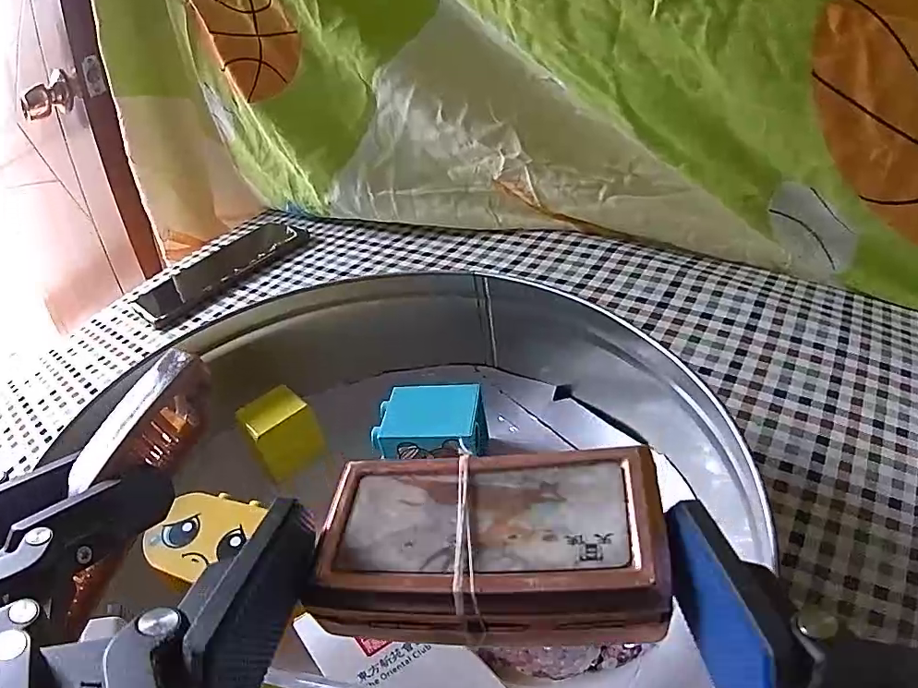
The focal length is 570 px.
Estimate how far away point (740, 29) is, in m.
0.24
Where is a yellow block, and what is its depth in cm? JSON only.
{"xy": [281, 427], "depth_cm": 23.1}
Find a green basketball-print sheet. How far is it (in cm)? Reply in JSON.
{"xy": [860, 6], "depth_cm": 19.9}
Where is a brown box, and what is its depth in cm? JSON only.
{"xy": [568, 543], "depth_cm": 10.4}
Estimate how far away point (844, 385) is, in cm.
25.5
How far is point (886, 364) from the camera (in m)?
0.26
